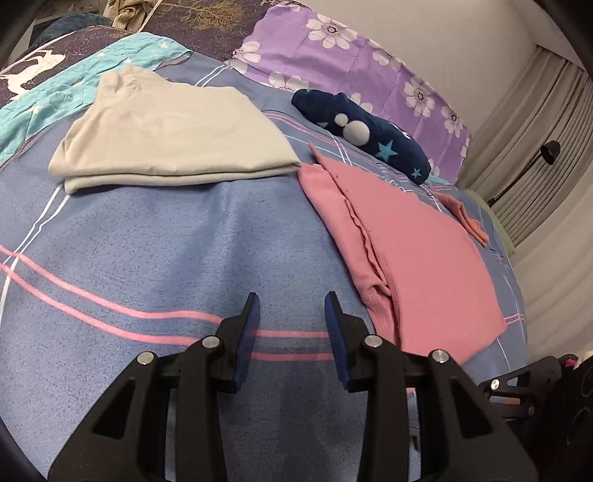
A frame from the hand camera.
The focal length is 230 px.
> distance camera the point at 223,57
26.2 inches.
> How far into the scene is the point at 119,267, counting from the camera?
3.9 inches.
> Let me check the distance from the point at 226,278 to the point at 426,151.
53.5 inches.
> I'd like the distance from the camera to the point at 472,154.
51.1 inches.
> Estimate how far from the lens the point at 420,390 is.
2.4 inches.
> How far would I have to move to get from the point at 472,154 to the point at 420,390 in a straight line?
78.2 inches.
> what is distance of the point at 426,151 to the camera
42.6 inches.
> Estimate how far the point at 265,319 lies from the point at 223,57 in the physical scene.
38.8 inches.
